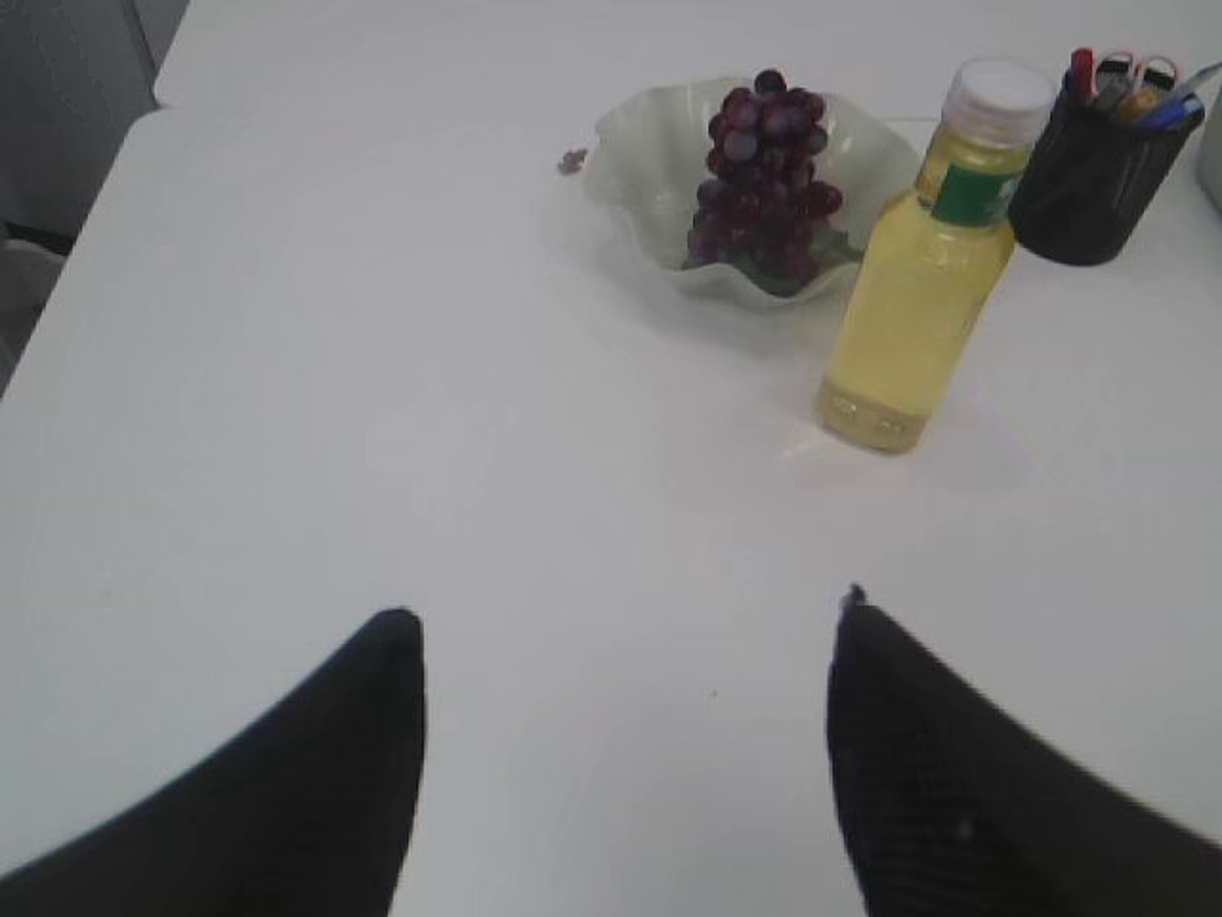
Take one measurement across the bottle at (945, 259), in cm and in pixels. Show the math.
Actual span ≈ 5.7 cm
Opposite edges: (874, 225), (995, 284)
Span in pixels = √((995 − 874)² + (284 − 225)²) = 135 px
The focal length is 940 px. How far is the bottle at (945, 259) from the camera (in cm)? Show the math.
Depth = focal length × actual span / span in pixels = 940 × 5.7 / 135 = 39.7 cm
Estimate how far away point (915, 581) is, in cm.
45.4
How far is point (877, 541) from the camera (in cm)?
46.8
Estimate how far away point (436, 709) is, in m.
0.399
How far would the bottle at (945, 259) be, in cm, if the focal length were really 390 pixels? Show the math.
Depth = focal length × actual span / span in pixels = 390 × 5.7 / 135 = 16.5 cm
